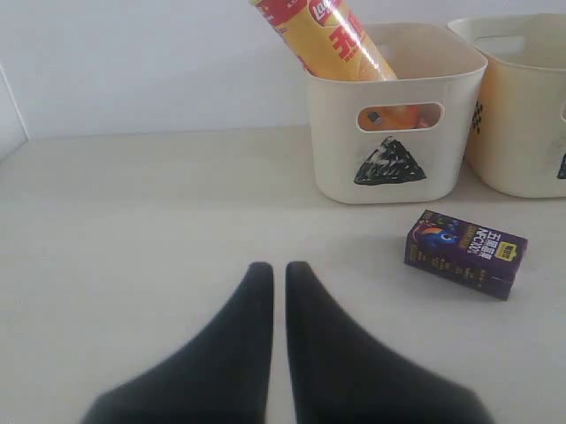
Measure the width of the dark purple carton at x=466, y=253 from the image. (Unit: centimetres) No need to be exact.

The estimated width of the dark purple carton at x=466, y=253 is 6 cm.

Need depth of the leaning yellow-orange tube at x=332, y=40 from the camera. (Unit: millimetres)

From where the picture was taken, the leaning yellow-orange tube at x=332, y=40 is about 421 mm away.

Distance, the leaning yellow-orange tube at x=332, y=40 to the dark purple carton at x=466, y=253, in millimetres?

The direct distance between the leaning yellow-orange tube at x=332, y=40 and the dark purple carton at x=466, y=253 works out to 230 mm.

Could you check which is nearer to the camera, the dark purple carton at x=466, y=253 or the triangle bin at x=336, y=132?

Between the triangle bin at x=336, y=132 and the dark purple carton at x=466, y=253, the nearer to the camera turns out to be the dark purple carton.

